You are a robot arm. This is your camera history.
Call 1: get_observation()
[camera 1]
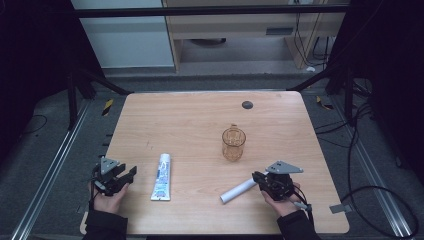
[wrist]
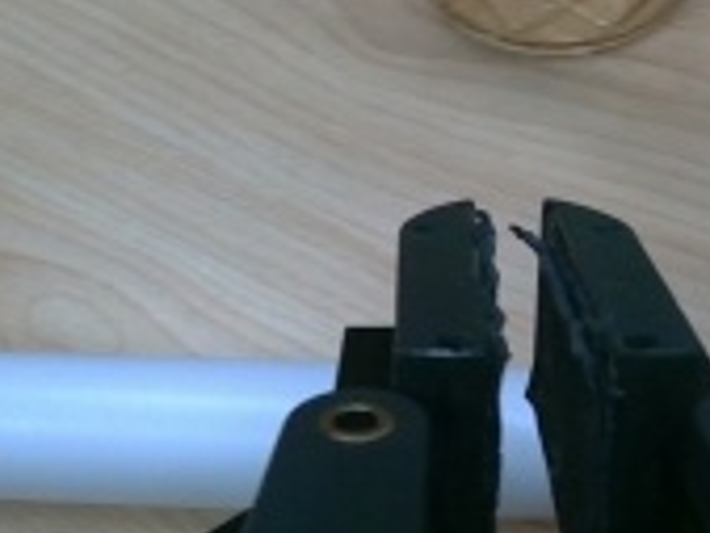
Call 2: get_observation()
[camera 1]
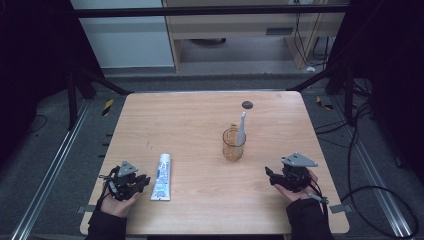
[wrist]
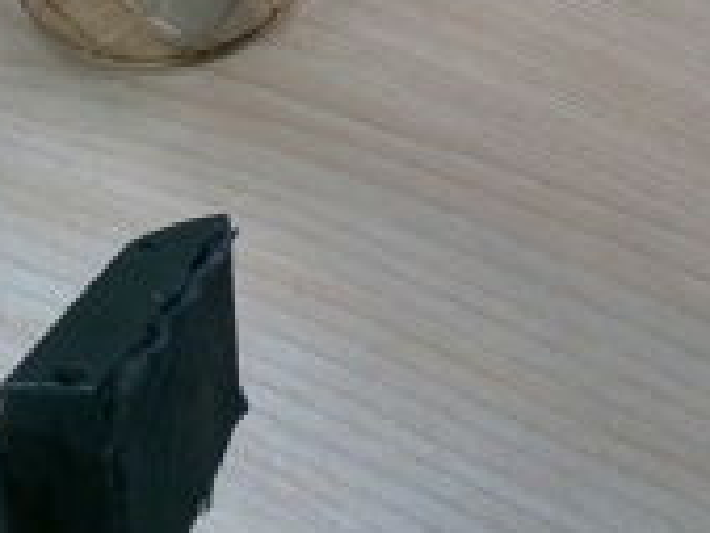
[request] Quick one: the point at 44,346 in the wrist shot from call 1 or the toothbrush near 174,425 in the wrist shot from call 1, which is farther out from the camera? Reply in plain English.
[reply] The point at 44,346 in the wrist shot from call 1 is deeper.
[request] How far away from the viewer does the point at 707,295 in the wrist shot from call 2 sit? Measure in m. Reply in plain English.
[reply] 0.177 m, roughly.
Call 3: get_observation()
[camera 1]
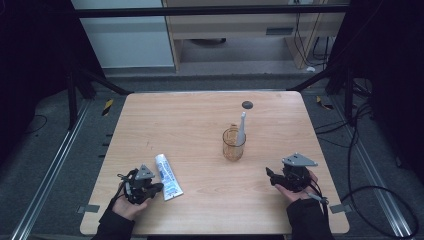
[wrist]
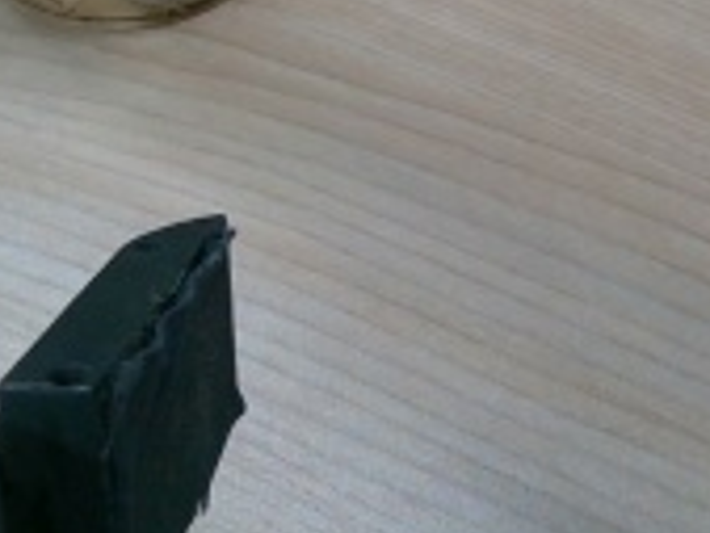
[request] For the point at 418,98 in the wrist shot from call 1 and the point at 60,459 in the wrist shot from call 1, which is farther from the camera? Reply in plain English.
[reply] The more distant is the point at 418,98 in the wrist shot from call 1.
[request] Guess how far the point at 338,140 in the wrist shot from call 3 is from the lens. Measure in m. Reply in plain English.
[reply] Depth: 0.187 m.
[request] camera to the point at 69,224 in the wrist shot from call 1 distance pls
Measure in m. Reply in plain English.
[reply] Looks like 0.207 m.
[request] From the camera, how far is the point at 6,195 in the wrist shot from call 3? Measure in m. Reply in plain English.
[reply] 0.182 m, roughly.
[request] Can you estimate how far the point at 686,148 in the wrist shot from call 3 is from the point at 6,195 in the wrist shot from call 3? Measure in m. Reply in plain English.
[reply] I'd say 0.136 m.
